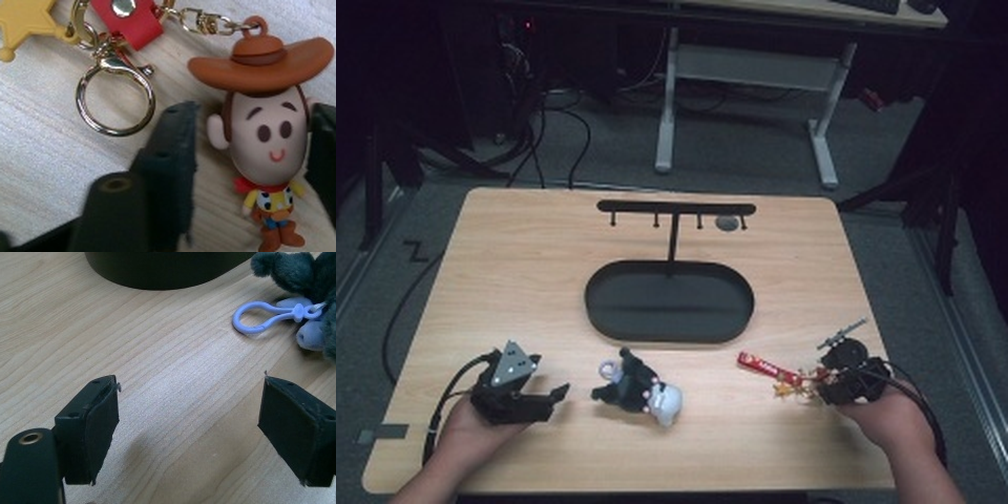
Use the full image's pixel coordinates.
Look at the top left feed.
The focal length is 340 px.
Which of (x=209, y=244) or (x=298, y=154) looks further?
(x=209, y=244)

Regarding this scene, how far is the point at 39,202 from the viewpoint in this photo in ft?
0.387

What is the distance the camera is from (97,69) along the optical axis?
107 mm

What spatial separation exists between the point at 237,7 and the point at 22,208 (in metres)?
0.097

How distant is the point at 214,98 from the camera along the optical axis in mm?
115

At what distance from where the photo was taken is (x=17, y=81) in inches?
4.52

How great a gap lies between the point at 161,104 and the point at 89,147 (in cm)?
2.7

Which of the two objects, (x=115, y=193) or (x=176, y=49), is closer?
(x=115, y=193)

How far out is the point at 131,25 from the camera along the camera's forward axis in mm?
106

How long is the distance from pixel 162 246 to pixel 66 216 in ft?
0.168

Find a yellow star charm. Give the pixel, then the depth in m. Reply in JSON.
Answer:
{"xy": [19, 11], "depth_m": 0.106}

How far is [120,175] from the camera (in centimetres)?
7.4

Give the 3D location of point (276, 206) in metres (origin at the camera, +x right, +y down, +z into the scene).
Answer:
(0.030, 0.022, 0.090)

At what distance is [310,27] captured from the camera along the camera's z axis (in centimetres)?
11.1

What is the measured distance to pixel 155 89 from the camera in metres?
0.115

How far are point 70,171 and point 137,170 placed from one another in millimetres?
50

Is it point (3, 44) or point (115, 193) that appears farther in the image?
point (3, 44)

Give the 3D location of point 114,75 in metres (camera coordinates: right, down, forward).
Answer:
(-0.017, -0.017, 0.114)

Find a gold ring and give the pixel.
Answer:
[114, 95]
